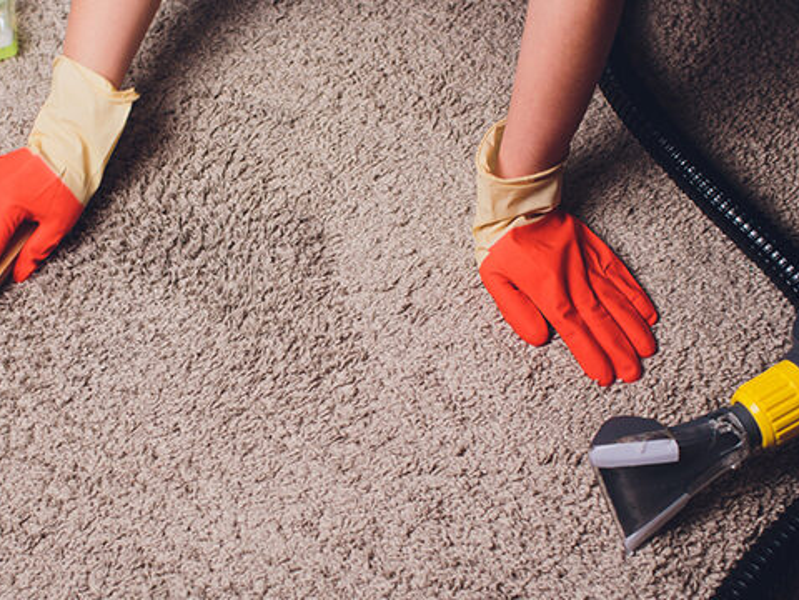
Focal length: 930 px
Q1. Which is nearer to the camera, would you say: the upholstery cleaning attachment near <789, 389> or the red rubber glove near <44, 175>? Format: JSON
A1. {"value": "upholstery cleaning attachment"}

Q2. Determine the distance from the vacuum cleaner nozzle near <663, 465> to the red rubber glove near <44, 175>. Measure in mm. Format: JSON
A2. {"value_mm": 614}

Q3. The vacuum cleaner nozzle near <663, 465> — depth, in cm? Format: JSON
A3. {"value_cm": 75.8}

